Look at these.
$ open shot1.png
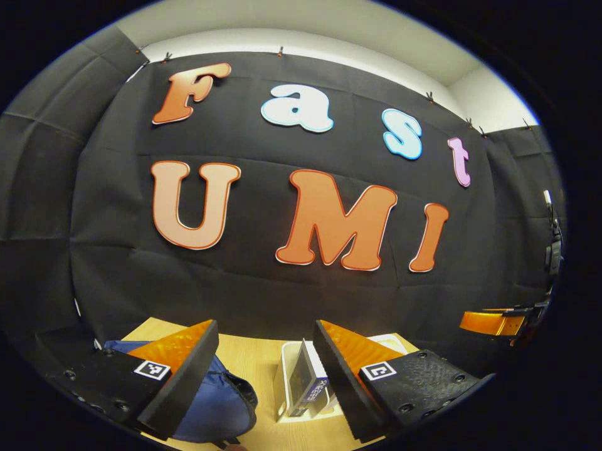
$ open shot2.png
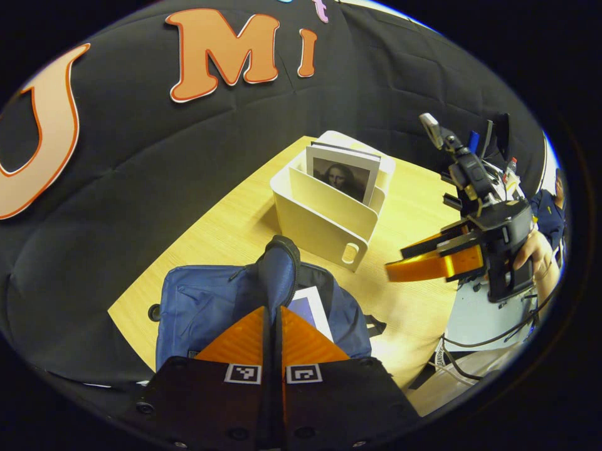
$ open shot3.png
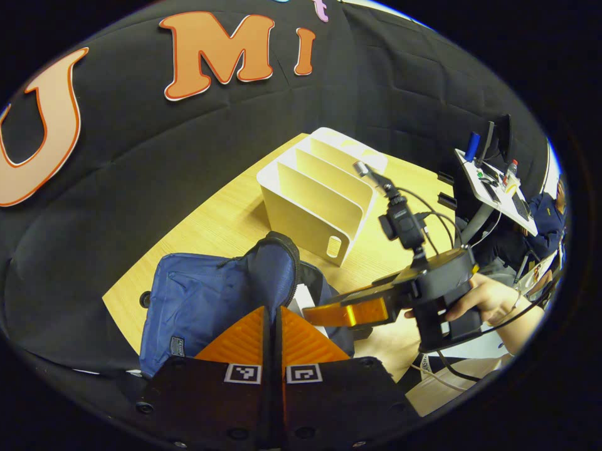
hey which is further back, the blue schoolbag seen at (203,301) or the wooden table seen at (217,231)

The wooden table.

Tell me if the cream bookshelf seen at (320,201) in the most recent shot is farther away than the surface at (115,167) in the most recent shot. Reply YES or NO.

YES.

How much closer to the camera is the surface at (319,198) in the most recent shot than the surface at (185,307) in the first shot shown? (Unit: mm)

133mm.

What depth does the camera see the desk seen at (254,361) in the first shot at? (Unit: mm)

529mm.

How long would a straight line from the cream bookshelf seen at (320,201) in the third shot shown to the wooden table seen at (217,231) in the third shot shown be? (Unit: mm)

309mm.

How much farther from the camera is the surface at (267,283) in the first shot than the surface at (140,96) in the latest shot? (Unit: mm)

432mm.

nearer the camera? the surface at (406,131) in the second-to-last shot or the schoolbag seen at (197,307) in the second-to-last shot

The schoolbag seen at (197,307) in the second-to-last shot.

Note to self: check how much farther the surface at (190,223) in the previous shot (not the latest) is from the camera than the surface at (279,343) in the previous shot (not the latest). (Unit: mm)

453mm.

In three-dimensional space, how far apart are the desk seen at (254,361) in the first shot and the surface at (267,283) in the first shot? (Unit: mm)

330mm.

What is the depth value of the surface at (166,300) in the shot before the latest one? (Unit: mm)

293mm.

